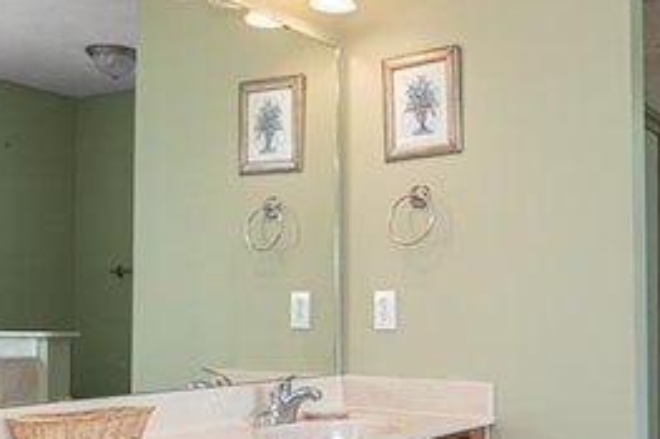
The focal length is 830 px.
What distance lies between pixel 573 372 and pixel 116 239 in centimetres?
127

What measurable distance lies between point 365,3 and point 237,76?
0.55 meters

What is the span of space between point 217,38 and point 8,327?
100 cm

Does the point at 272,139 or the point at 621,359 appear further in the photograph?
the point at 272,139

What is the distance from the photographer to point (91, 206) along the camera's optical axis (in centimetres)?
213

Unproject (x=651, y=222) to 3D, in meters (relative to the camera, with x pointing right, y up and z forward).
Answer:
(1.14, -0.01, 2.83)

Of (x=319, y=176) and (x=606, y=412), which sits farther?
(x=319, y=176)

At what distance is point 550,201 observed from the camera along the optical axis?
2337 mm

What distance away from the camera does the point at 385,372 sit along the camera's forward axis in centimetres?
261

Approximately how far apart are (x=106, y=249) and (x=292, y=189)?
68cm

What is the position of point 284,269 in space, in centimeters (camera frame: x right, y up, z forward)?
(-13, -16, 261)

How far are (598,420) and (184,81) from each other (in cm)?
147

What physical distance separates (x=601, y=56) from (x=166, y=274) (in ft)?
4.38

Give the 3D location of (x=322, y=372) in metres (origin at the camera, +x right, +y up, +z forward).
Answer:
(-0.02, -0.49, 2.64)

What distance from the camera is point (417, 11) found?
2.67m

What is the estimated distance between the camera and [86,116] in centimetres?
214

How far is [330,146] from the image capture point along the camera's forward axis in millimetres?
2743

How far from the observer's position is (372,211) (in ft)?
8.84

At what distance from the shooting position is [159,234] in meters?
2.27

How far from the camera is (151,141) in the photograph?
2.27 m

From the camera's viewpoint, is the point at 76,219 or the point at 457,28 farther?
the point at 457,28
